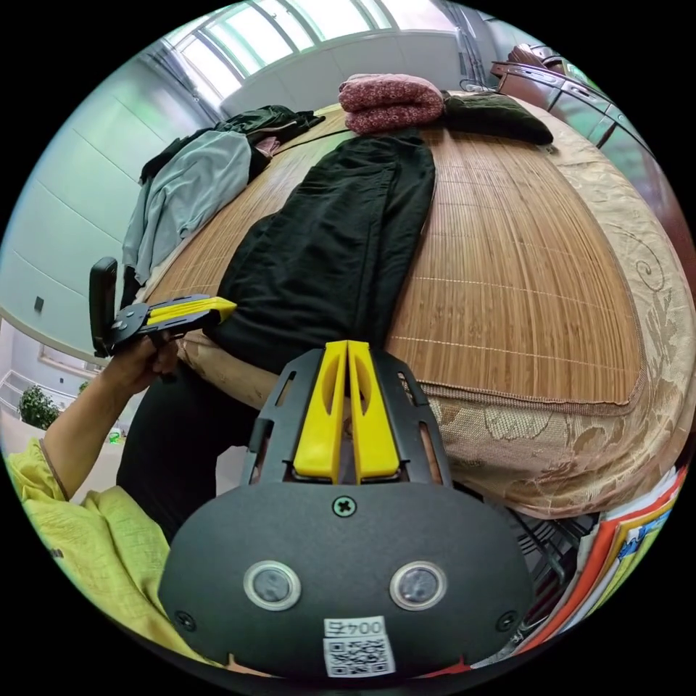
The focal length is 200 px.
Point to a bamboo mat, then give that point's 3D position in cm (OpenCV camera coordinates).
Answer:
(522, 290), at (18.0, -6.3, 15.5)

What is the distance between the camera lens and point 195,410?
1.079 ft

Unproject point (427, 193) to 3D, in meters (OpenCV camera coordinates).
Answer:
(0.106, -0.204, 0.203)

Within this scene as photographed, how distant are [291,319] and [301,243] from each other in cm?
11.2

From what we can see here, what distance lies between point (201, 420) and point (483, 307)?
1.615ft

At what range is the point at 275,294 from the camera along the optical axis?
0.23 metres

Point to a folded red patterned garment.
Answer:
(391, 98)

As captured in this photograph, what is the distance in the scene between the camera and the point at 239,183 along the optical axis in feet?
1.55

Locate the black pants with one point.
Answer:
(333, 246)

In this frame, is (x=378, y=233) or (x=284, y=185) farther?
(x=284, y=185)

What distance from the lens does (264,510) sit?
43mm

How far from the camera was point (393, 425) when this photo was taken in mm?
72

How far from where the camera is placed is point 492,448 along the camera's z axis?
138mm

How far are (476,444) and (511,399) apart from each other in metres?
0.05

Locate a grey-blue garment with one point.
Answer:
[192,188]

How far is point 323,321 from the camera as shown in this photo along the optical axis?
20.4 centimetres

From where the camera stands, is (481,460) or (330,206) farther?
(330,206)

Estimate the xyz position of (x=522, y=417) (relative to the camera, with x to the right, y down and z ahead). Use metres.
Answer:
(0.149, 0.055, 0.127)

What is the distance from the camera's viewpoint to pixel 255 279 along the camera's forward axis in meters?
0.26

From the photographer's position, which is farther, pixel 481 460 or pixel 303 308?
pixel 303 308

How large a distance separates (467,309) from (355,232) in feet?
0.51
